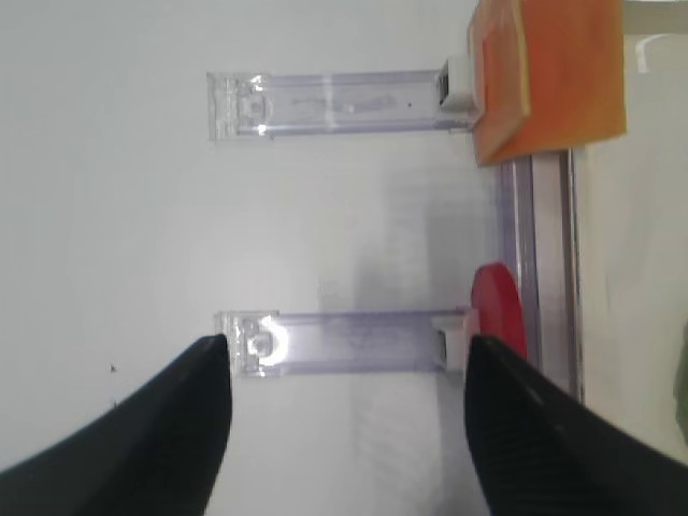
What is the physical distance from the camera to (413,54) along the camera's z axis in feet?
1.02

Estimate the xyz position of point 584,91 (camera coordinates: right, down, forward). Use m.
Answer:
(0.107, -0.063, 0.237)

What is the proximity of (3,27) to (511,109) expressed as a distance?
30.2 cm

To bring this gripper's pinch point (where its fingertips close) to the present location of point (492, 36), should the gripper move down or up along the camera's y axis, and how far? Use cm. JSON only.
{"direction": "up", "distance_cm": 12.2}

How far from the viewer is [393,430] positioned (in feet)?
1.00

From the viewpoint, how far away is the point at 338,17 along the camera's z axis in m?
0.32

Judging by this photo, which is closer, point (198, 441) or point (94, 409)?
point (198, 441)

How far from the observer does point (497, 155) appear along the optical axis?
0.28 meters

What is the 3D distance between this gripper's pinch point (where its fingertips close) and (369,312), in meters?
0.19

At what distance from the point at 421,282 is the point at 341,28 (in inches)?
6.20

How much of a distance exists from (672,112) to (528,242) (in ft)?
0.36

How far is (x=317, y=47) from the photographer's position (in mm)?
314

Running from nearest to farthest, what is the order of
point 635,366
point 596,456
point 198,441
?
point 596,456 → point 198,441 → point 635,366

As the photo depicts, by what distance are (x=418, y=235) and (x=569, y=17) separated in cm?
13.3

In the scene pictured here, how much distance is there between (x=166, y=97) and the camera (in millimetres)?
315

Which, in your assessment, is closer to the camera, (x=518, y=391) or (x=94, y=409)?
(x=518, y=391)

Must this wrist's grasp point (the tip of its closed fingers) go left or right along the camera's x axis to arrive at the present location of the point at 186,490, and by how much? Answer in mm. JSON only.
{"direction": "left", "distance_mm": 29}

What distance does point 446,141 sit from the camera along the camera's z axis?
310 mm

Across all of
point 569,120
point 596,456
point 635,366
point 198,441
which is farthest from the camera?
point 635,366

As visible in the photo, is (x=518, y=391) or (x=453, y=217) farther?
(x=453, y=217)

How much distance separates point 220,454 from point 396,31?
0.875 feet

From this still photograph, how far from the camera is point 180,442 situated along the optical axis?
0.289ft

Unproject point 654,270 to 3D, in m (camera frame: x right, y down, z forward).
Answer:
(0.176, 0.021, 0.303)

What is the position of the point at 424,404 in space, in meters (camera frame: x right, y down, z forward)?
(0.045, 0.098, 0.304)

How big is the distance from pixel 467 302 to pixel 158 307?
0.18m

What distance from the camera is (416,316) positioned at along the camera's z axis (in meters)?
0.30

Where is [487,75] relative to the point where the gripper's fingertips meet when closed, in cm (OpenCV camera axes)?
(6.9, -10.5, 13.8)
